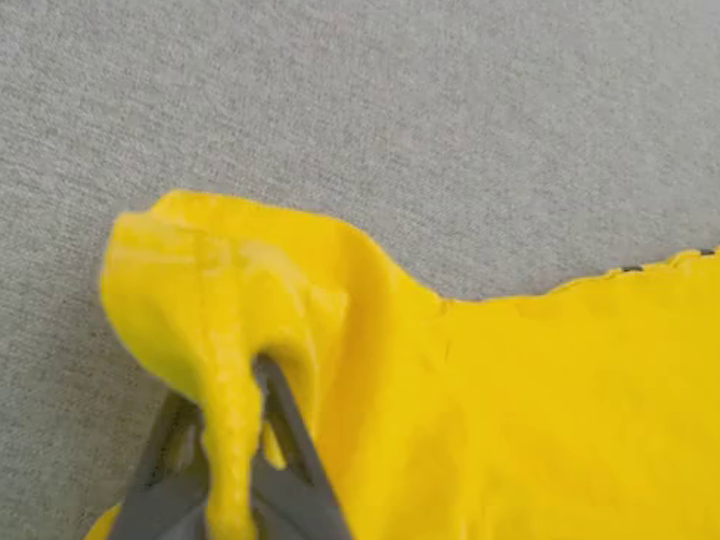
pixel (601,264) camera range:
24 centimetres
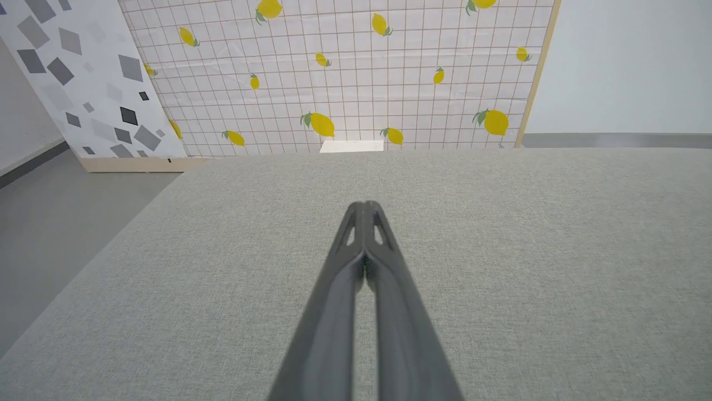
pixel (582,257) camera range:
24 centimetres
